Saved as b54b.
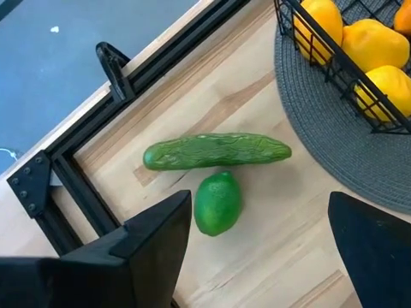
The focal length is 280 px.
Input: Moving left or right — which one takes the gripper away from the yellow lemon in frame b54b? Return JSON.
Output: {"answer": "left"}
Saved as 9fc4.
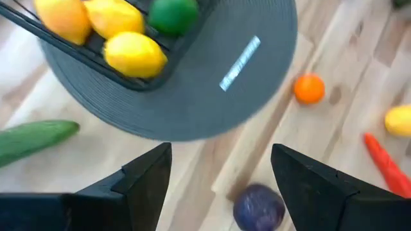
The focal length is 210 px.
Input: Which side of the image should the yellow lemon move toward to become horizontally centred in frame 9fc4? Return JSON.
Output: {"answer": "right"}
